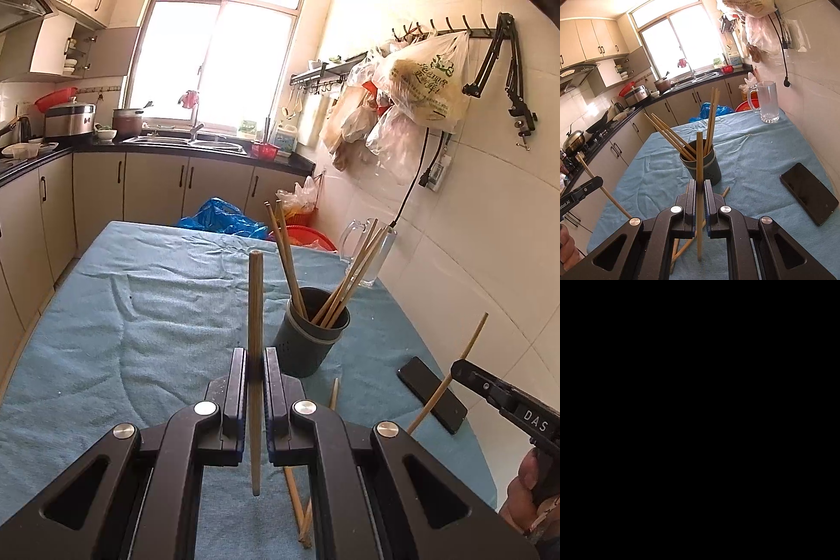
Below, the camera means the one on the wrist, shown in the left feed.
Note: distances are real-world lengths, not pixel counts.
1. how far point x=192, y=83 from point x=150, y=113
38.7 centimeters
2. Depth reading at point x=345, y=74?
105.5 centimeters
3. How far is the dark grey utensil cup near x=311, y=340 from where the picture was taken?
31.0 centimeters
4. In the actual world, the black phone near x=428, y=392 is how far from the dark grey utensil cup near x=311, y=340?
26.3 centimeters
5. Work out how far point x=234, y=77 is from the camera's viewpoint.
153.9 centimeters
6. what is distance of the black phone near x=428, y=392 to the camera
37.9 centimeters
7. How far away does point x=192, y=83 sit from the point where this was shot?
149.7 centimeters
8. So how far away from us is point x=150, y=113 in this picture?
153.3 centimeters
